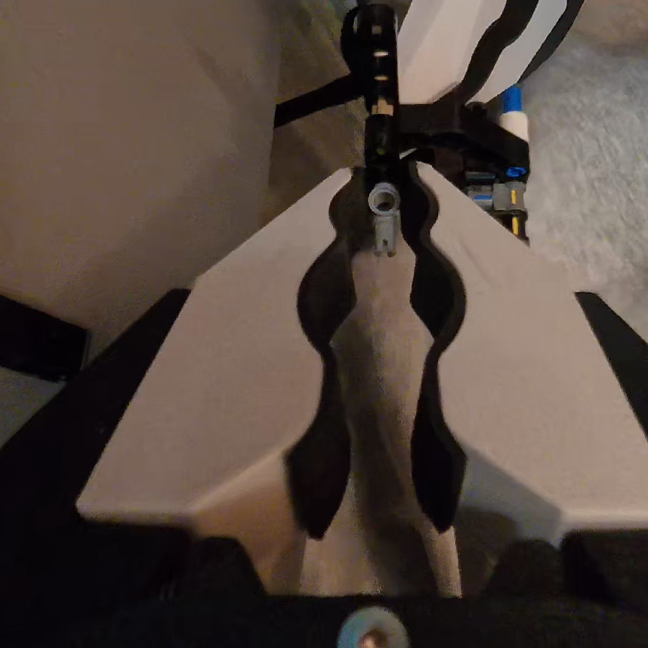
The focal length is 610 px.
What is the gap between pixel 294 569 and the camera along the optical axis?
171 mm

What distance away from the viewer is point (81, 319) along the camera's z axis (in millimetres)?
122

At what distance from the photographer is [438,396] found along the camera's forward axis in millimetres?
79

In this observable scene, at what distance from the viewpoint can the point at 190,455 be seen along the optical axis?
7.5 centimetres

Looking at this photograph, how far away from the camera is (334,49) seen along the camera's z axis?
0.935ft

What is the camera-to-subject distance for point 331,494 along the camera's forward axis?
0.267 ft

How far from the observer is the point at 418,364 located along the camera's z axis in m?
0.224

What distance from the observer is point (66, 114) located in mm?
127

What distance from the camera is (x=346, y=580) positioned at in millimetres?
189
